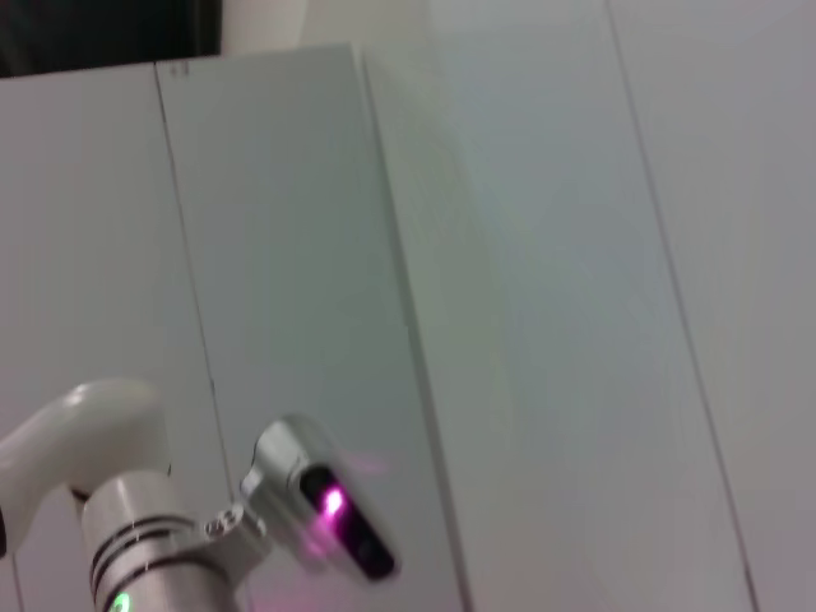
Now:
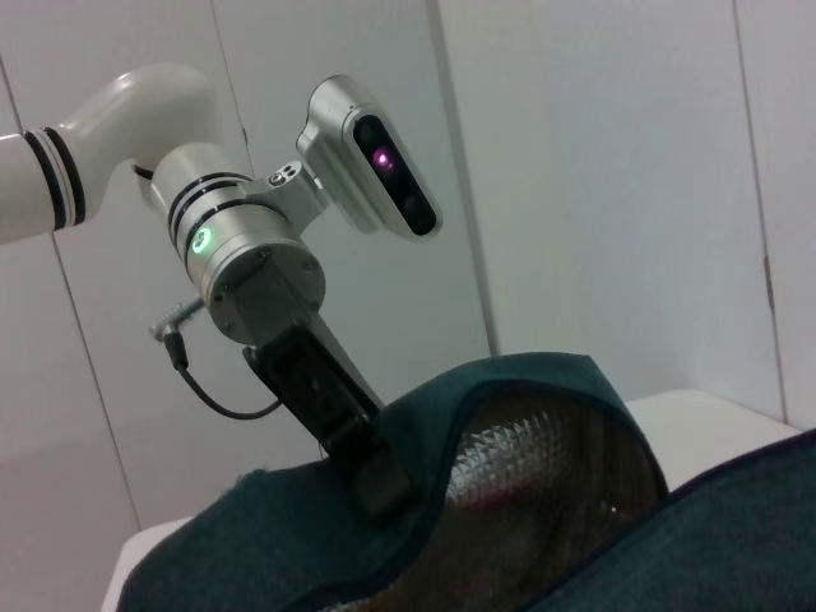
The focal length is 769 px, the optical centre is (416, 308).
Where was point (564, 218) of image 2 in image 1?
[537, 499]
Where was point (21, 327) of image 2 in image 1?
out of view
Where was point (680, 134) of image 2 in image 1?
[646, 435]
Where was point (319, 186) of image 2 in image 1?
[263, 530]
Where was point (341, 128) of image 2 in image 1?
[287, 477]
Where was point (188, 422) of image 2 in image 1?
out of view
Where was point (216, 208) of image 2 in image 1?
[146, 566]
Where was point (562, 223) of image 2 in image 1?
[536, 504]
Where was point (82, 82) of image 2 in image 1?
[54, 348]
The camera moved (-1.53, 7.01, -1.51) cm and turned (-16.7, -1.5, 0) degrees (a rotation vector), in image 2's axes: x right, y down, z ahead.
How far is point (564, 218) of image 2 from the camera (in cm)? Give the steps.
Same point in image 1: (537, 499)
Lens distortion: small
With the camera's turn undone = (537, 499) rotated by (16.7, 1.5, 0) degrees = (554, 271)
Shift in y = 271 − 218 = 53 px
Pixels from centre = 271 − 308 = -37 px
Depth = (focal length × move down − pixels from centre × move ahead) ÷ shift = (769 × 7.01 − (-37) × (-1.51)) ÷ 53 = (5390.69 − 55.87) ÷ 53 = 5334.82 ÷ 53 = 100.7 cm
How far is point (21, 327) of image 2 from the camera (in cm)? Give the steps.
Same point in image 1: out of view, so can't triangulate
Estimated depth ≈ 143.2 cm
